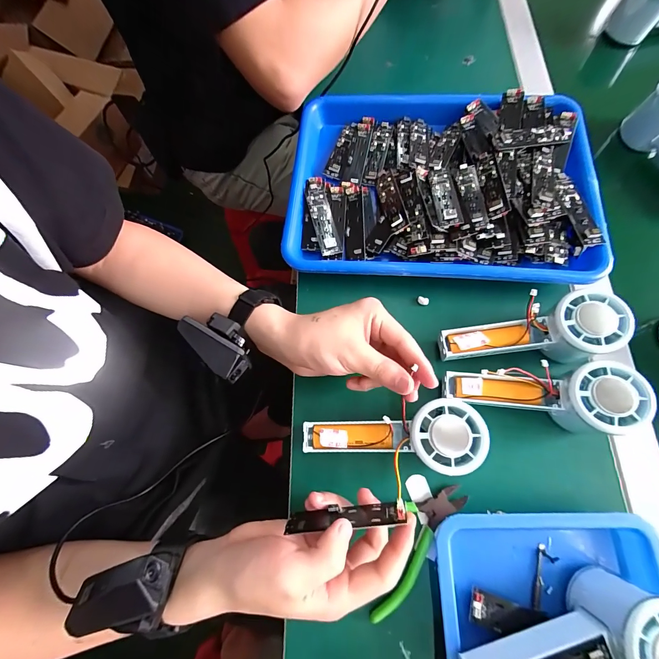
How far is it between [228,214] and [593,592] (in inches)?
34.72

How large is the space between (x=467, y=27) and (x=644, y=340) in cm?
58.6

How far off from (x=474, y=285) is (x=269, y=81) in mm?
329

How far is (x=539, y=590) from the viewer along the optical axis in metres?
0.262

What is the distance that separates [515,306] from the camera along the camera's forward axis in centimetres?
34.7

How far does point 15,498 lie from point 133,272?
0.702 feet

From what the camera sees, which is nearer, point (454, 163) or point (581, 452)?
point (581, 452)

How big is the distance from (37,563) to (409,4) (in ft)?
3.089

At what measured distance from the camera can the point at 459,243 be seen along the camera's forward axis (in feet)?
1.082

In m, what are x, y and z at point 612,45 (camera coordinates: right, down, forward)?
(0.421, -0.423, 0.479)

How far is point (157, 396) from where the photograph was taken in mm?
350

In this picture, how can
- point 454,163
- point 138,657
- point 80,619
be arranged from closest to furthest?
point 80,619, point 454,163, point 138,657

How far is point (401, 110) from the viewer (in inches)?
16.30

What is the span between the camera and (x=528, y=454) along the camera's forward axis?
30.3 centimetres

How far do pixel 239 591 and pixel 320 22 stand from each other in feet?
1.736

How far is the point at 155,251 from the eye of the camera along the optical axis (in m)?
0.342

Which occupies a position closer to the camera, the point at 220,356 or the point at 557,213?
the point at 220,356

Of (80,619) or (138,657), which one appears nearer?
(80,619)

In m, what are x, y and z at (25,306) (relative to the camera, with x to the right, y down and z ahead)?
(-0.239, -0.018, 0.254)

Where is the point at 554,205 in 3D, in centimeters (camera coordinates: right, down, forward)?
(23.4, -12.8, 33.3)

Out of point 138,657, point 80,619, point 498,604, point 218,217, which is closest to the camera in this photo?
point 80,619

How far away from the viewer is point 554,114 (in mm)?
385

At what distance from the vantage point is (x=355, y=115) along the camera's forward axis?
0.426 meters
